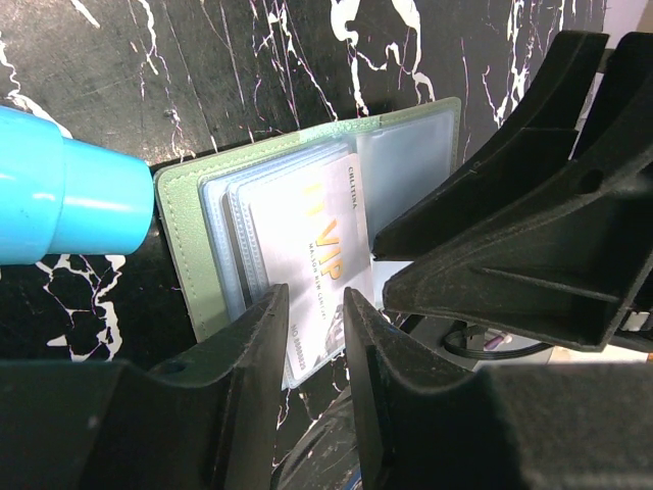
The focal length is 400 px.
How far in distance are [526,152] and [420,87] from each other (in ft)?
0.237

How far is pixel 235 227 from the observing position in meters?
0.132

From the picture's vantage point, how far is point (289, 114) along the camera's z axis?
15.1cm

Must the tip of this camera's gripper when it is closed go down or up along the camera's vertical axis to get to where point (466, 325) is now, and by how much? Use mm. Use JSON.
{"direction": "down", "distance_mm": 48}

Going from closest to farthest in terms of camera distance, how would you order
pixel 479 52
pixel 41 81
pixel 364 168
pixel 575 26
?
pixel 41 81 < pixel 364 168 < pixel 479 52 < pixel 575 26

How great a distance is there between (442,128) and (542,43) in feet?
0.617

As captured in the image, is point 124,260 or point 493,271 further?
point 493,271

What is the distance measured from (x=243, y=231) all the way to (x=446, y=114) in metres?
0.146

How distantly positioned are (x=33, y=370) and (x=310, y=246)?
0.125 m

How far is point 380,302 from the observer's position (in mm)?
206

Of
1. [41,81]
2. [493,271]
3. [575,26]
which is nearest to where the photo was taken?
[41,81]

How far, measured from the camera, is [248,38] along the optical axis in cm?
13.1

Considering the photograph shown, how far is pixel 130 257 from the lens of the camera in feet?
0.391

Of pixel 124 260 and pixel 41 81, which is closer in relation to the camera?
pixel 41 81

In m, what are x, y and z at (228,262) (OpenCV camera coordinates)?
(-0.031, 0.005, 0.136)

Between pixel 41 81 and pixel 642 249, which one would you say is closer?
pixel 41 81

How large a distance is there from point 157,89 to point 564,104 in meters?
0.149

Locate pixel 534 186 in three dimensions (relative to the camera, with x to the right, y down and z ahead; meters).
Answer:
(0.092, -0.027, 0.170)

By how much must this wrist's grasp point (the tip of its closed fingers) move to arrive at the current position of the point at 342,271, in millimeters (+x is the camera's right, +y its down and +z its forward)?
(12, -8, 24)

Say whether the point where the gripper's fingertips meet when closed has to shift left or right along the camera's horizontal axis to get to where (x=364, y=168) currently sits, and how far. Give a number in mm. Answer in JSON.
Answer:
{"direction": "right", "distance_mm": 21}

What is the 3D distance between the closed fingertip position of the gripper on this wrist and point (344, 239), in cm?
3.2

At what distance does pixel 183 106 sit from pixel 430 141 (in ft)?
0.436

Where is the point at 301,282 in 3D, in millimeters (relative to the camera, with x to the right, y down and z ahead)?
(-7, 13, 157)

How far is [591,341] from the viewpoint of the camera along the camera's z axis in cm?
14.5

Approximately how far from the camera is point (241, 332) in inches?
3.78

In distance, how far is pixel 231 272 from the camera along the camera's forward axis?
0.138 m

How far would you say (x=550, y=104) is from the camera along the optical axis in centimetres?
15.5
